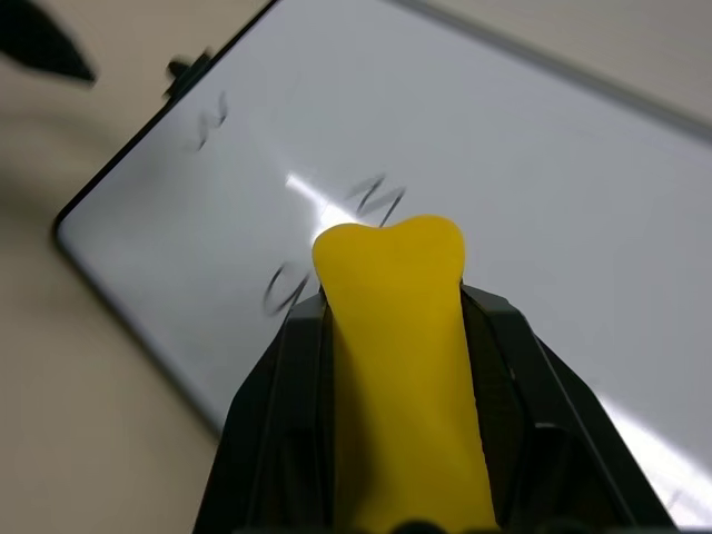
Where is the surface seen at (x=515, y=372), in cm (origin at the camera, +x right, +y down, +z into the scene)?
(2.5, 1.6, 6.7)

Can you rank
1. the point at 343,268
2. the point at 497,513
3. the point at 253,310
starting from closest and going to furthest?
the point at 497,513 → the point at 343,268 → the point at 253,310

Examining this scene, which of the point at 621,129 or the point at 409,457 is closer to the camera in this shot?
the point at 409,457

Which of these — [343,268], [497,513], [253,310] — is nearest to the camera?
[497,513]

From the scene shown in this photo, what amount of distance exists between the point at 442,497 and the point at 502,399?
0.073ft

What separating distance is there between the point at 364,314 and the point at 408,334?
1.0 cm

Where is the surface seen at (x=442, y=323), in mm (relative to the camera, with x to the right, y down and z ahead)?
(19, 12, 90)

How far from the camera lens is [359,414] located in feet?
0.276

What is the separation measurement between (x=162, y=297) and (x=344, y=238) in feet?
0.326

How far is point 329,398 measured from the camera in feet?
0.256

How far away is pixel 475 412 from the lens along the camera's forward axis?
0.270 feet

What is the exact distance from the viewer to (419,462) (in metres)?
0.079

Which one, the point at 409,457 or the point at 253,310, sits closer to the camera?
the point at 409,457

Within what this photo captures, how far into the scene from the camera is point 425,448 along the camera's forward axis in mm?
80

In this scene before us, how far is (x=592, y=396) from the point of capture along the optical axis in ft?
0.216

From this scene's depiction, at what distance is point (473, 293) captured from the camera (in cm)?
9.4

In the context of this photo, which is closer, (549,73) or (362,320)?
(362,320)

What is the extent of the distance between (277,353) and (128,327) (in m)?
0.120

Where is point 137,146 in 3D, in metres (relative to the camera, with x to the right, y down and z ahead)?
(-0.097, -0.055, 0.199)

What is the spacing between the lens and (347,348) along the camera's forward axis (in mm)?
89

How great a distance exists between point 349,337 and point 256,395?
27mm

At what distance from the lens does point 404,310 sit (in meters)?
0.092
